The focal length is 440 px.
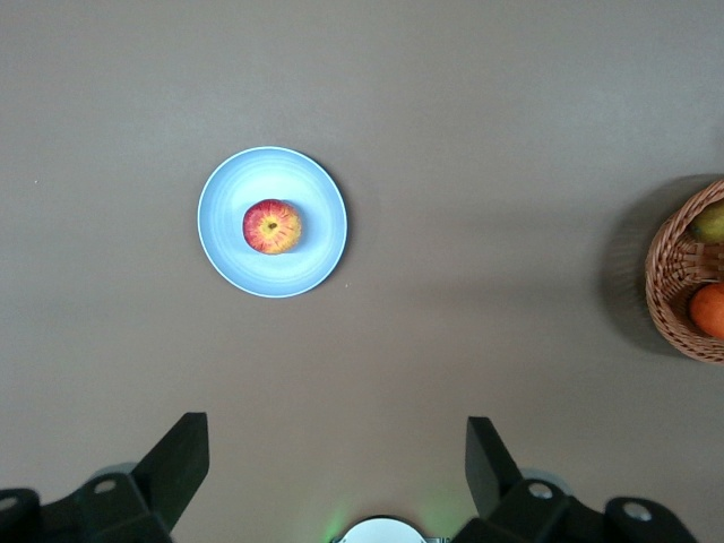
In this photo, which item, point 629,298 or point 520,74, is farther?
point 629,298

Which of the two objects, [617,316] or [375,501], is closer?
[617,316]

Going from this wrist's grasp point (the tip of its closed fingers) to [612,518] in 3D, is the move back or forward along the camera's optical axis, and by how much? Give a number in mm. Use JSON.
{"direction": "back", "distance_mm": 69}

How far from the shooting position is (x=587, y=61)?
53.2 cm

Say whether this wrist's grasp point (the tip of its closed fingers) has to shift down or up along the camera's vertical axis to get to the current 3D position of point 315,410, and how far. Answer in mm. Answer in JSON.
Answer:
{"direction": "down", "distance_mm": 140}

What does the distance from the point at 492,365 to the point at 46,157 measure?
685mm

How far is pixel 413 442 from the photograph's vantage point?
0.67m

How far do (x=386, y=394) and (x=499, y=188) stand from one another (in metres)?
0.33

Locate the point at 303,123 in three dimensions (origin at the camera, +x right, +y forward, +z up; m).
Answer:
(-0.080, 0.567, 0.198)

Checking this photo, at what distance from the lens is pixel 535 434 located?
2.146ft

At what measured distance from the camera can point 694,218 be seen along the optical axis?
21.02 inches

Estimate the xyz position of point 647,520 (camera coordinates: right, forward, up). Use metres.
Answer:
(0.060, 0.093, -0.052)

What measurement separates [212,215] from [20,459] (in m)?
0.54

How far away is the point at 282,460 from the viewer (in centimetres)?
68.8

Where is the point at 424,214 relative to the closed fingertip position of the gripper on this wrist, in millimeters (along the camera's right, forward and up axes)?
(89, 422, 145)

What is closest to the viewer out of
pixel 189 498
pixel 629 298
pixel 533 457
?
pixel 189 498

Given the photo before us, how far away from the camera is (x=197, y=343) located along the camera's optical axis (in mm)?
648

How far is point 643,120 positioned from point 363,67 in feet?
1.17

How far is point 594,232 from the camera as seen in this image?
22.81 inches

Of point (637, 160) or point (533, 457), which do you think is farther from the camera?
point (533, 457)

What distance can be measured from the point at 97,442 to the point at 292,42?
673 mm

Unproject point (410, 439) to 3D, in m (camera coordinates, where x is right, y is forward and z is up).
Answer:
(0.068, 0.667, -0.249)

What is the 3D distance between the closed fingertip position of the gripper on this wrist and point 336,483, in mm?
594

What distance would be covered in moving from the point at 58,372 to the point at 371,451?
19.67 inches

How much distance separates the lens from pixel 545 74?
53.7cm

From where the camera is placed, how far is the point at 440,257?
0.60 metres

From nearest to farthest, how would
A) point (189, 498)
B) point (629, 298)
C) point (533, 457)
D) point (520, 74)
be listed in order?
point (189, 498) < point (520, 74) < point (629, 298) < point (533, 457)
